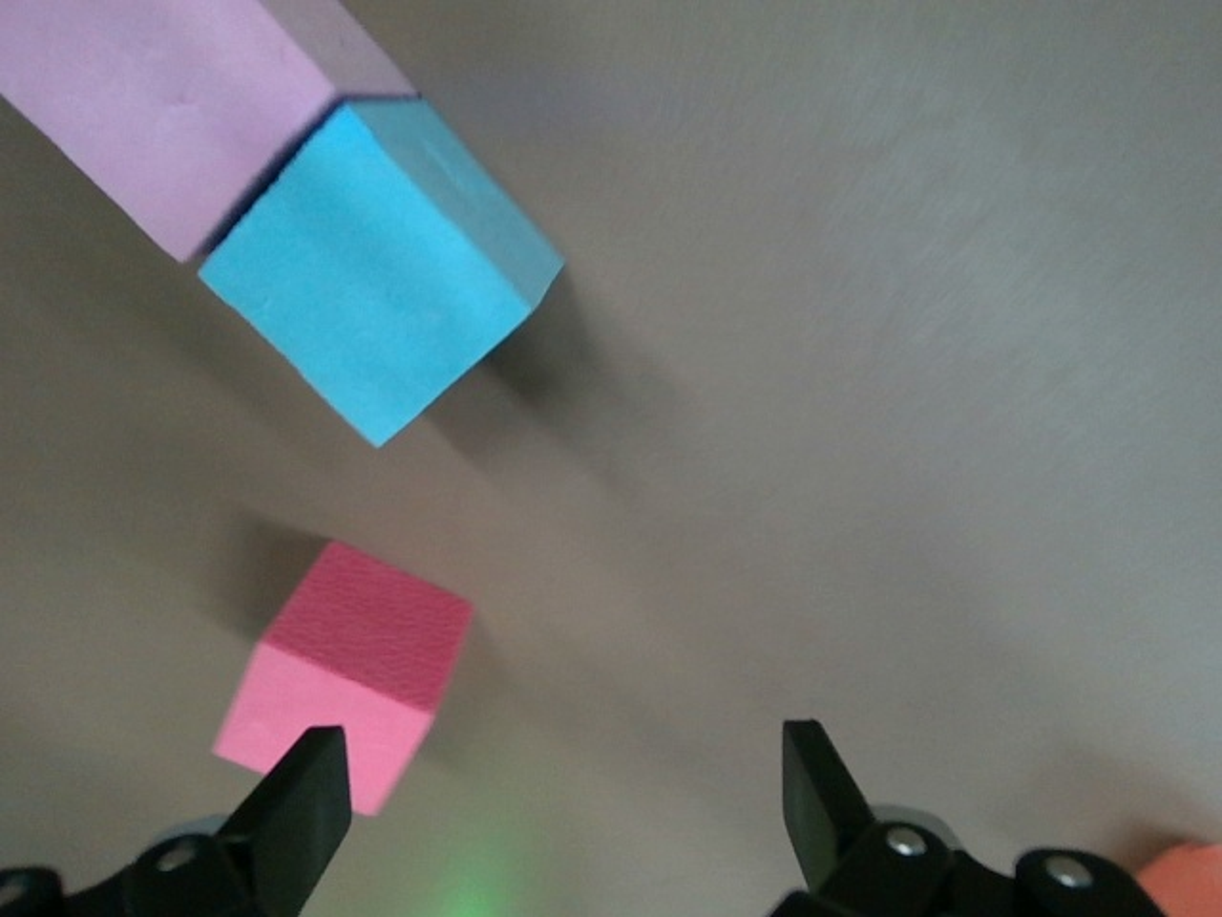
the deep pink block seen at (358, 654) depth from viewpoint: 9.5 inches.
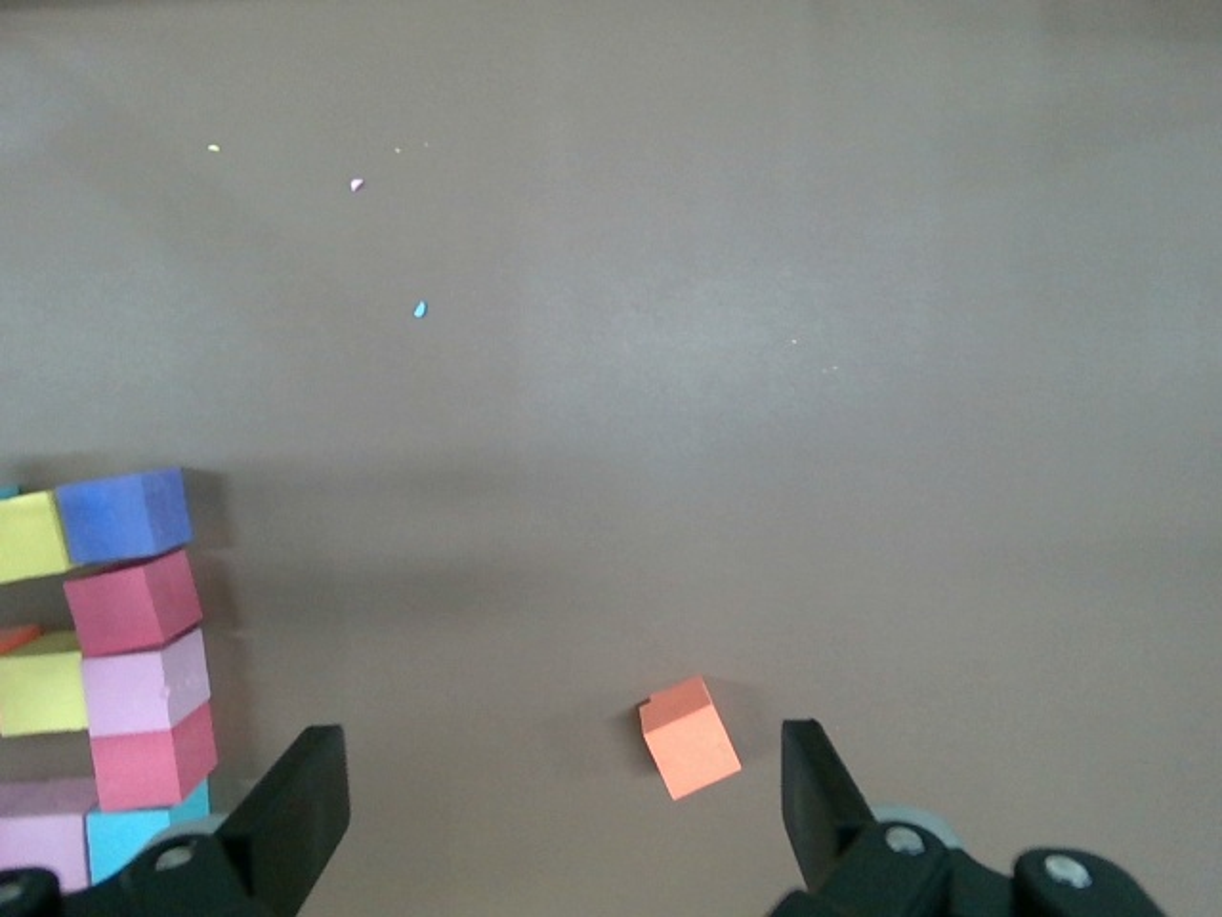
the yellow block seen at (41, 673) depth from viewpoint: 21.5 inches.
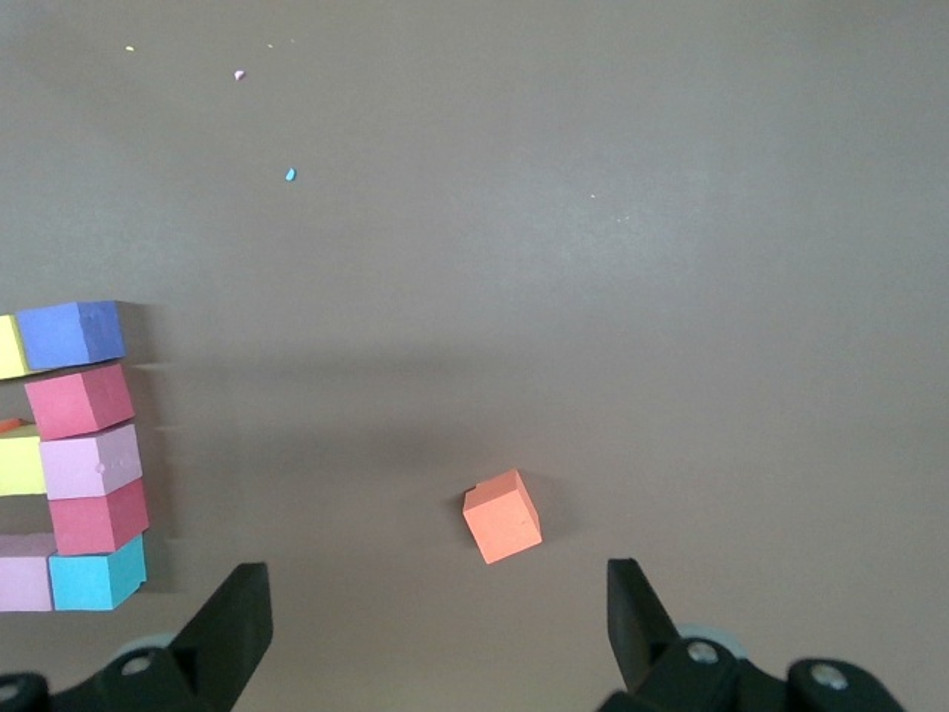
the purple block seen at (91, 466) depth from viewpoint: 22.1 inches.
